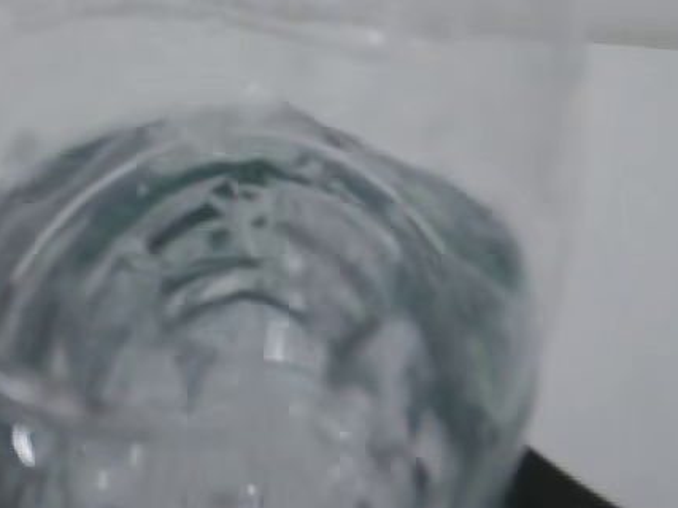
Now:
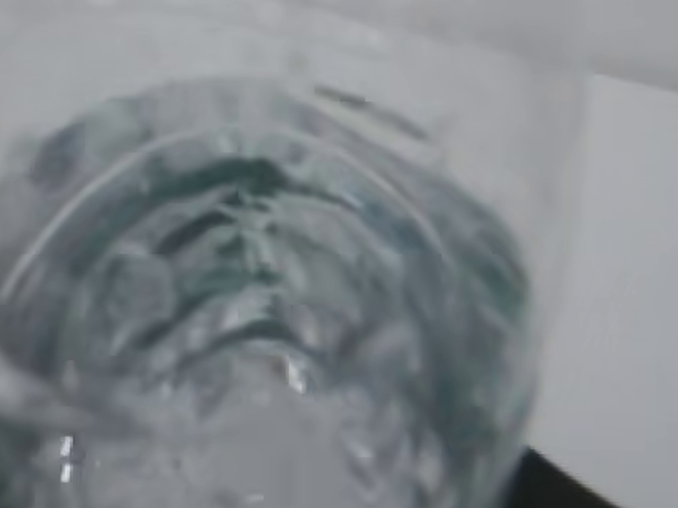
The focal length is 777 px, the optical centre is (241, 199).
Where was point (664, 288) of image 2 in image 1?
[574, 220]
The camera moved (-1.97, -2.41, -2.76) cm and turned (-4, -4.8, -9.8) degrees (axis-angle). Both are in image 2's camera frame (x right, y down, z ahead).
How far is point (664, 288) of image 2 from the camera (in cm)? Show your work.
Match in image 1: (574, 220)
Lens distortion: small
With the camera's turn undone = (574, 220) rotated by (4, 4.8, 9.8) degrees = (649, 230)
Disparity in y = 230 - 288 = -58 px
Pixels from centre = 230 - 199 = 31 px
Depth = (focal length * move down - pixels from centre * move ahead) / disparity = (777 * (-2.41) - 31 * (-2.76)) / (-58) = (-1872.57 - (-85.56)) / (-58) = -1787.01 / (-58) = 30.8 cm
